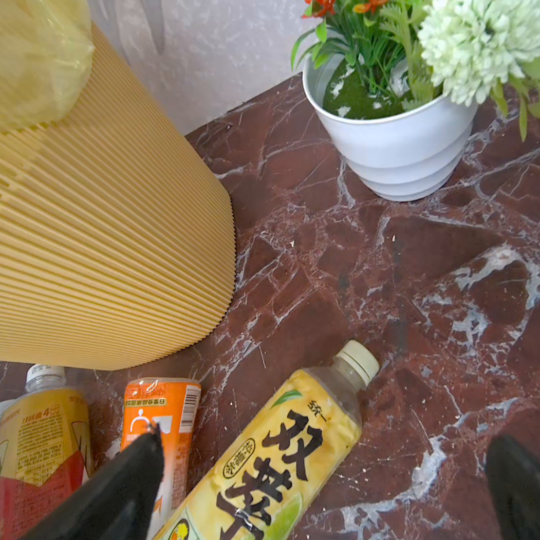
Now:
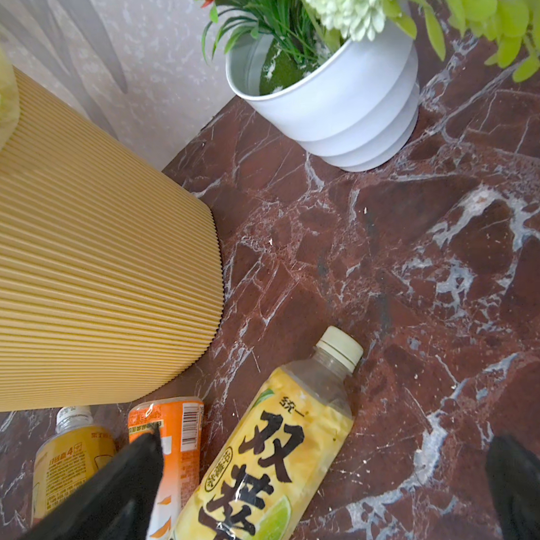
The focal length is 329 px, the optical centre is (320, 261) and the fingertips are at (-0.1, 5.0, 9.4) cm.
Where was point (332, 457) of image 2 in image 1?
[339, 462]
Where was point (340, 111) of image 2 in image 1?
[406, 150]
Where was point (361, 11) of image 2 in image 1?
[472, 83]
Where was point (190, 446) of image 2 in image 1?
[187, 428]
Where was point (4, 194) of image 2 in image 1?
[73, 145]
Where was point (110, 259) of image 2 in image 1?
[148, 230]
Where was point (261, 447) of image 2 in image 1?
[287, 444]
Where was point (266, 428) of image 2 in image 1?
[292, 427]
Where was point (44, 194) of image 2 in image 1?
[104, 153]
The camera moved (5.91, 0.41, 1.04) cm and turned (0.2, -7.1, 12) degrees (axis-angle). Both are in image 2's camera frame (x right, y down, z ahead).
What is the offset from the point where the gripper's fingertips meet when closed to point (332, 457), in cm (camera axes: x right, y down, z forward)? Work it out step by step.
In image 1: (339, 462)
Lens distortion: small
Without the rotation = (339, 462) rotated by (-0.2, 7.1, -12) degrees = (423, 455)
Shift in x = 423 - 332 = 91 px
Pixels from centre = 423 - 320 = 103 px
Depth = (focal length * move right - pixels from centre * move ahead) / shift = (329 * 5.91 - 103 * 1.04) / 91 = (1944.39 - 107.12) / 91 = 1837.27 / 91 = 20.2 cm
Right of the camera ≈ 0.8 cm
Down from the camera ≈ 11.3 cm
Offset = (right, down, depth) - fingertips = (0.8, 11.3, 20.2) - (-0.1, 5.0, 9.4) = (0.9, 6.3, 10.8) cm
Is that point where the fingertips would close? no
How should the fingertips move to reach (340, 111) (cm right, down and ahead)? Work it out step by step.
In image 1: (406, 150)
Lens distortion: small
Without the rotation = (406, 150) rotated by (-0.2, 7.1, -12) degrees = (425, 127)
Shift in x = 425 - 340 = 85 px
Pixels from centre = 425 - 320 = 105 px
Depth = (focal length * move right - pixels from centre * move ahead) / shift = (329 * 5.91 - 105 * 1.04) / 85 = (1944.39 - 109.2) / 85 = 1835.19 / 85 = 21.6 cm
Right of the camera ≈ 1.3 cm
Down from the camera ≈ -9.2 cm
Offset = (right, down, depth) - fingertips = (1.3, -9.2, 21.6) - (-0.1, 5.0, 9.4) = (1.4, -14.2, 12.2) cm
Is that point where the fingertips would close? no
